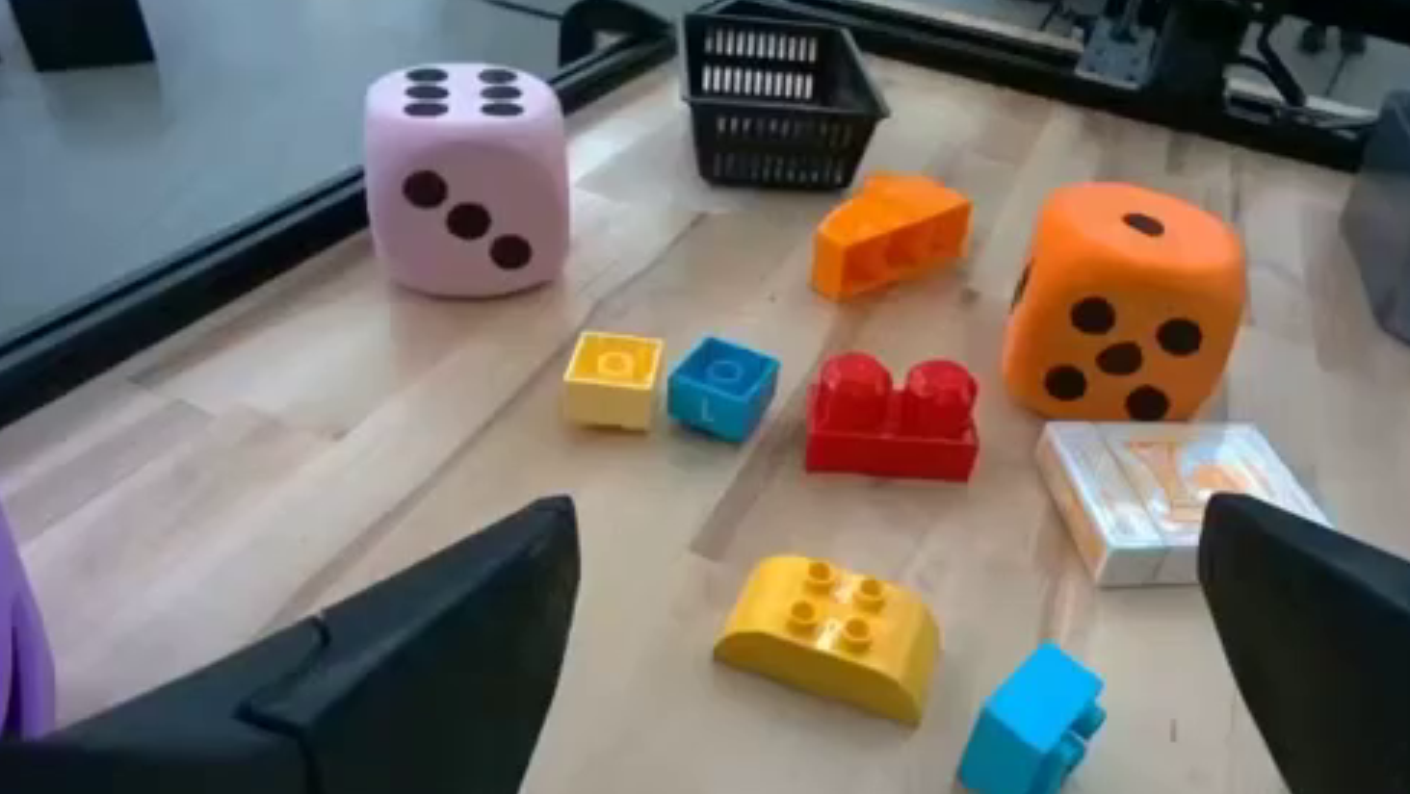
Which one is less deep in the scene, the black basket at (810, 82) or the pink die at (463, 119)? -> pink die
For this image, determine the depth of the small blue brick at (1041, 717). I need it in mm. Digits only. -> 239
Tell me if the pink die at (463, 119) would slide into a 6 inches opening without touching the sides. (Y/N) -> Y
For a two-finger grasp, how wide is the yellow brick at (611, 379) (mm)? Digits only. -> 32
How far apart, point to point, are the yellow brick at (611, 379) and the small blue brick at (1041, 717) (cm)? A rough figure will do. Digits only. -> 19
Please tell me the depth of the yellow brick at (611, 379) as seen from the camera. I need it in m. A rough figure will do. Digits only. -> 0.34
